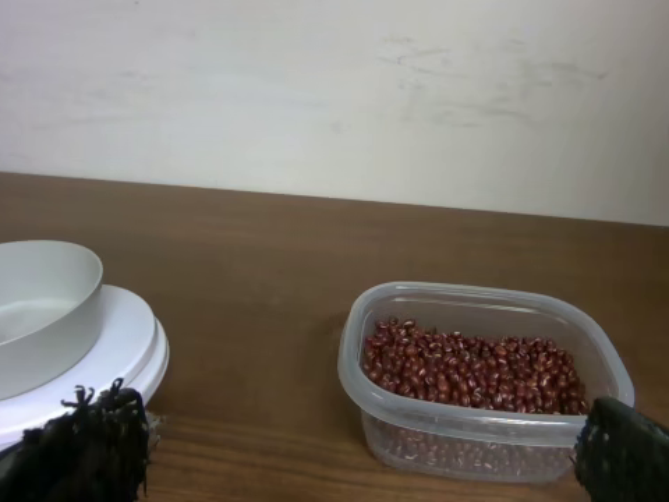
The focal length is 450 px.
The along-axis distance from the fingertips to the white bowl seen at 16,290 works out to 0.20 m.
To bring the tool in line with the white bowl seen at 16,290, nudge it left.
